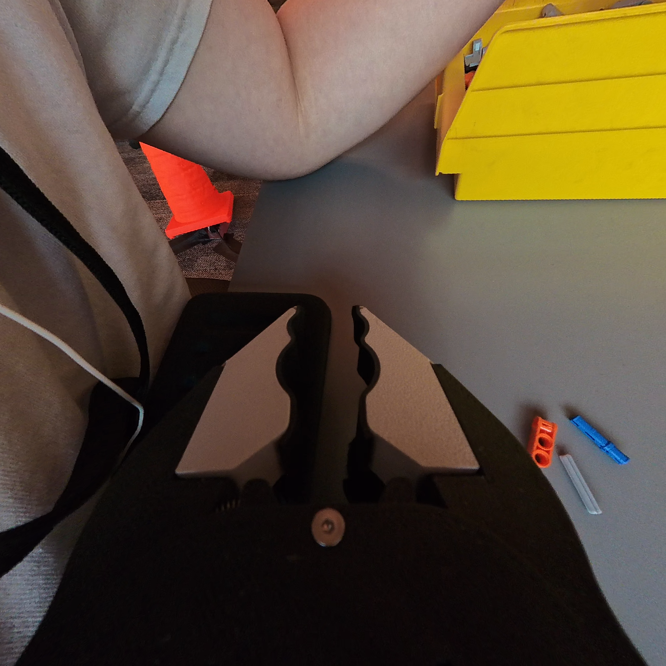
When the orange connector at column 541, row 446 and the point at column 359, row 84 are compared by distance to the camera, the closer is the orange connector at column 541, row 446.
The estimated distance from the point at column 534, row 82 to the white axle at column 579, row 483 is one hundred ninety-seven millimetres.
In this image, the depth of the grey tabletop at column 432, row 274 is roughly one hundred ninety-three millimetres.
